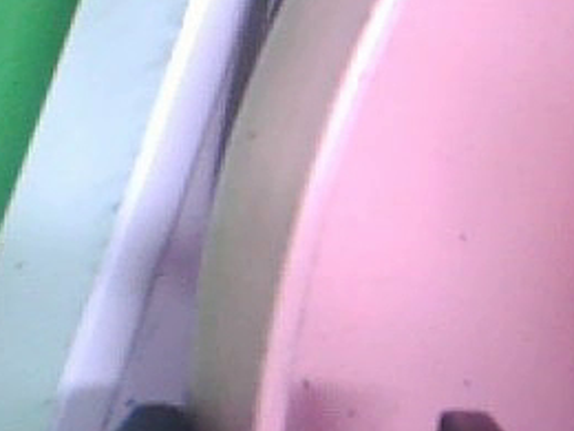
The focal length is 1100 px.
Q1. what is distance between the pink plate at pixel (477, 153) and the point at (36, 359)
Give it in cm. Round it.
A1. Best guess: 7 centimetres.

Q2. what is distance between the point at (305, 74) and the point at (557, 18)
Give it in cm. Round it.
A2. Best guess: 7 centimetres.

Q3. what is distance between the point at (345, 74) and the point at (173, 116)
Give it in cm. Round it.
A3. Best guess: 4 centimetres.

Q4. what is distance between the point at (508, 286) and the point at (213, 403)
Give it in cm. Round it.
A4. Best guess: 7 centimetres.

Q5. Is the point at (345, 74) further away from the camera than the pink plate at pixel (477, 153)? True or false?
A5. false

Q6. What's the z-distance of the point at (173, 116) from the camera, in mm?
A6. 127 millimetres.

